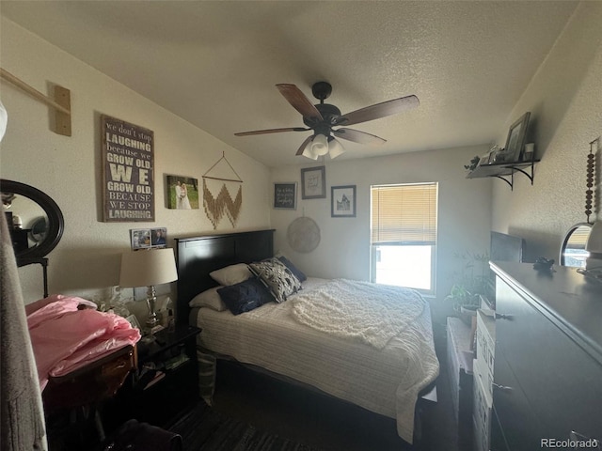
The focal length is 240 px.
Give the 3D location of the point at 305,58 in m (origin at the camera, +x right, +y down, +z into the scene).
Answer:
(0.03, -1.06, 1.54)

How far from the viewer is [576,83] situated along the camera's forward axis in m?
1.06

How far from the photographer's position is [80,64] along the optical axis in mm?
1679

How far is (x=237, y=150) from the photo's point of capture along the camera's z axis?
3162mm

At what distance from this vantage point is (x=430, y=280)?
3.09m

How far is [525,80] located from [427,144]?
1.19 m

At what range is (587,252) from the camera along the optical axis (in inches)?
31.0

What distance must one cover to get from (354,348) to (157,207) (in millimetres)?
2025

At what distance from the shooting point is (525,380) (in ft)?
2.17

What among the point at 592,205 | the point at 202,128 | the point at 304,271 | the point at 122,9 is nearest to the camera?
the point at 592,205

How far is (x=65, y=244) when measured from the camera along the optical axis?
1.63 metres

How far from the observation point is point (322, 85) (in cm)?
172

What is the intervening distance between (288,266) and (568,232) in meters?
2.61

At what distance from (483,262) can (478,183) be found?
0.91 metres

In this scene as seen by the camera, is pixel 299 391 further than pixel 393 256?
No

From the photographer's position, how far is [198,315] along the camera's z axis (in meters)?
2.24

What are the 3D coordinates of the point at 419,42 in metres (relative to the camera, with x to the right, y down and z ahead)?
(0.68, -1.04, 1.38)

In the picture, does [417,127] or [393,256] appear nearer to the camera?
[417,127]

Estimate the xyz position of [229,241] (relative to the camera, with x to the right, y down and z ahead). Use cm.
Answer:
(-86, 19, 292)

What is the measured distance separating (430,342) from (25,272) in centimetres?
269

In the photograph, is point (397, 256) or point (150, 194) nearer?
point (150, 194)

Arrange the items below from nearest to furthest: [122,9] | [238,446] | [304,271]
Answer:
[122,9]
[238,446]
[304,271]

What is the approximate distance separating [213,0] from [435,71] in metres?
1.37
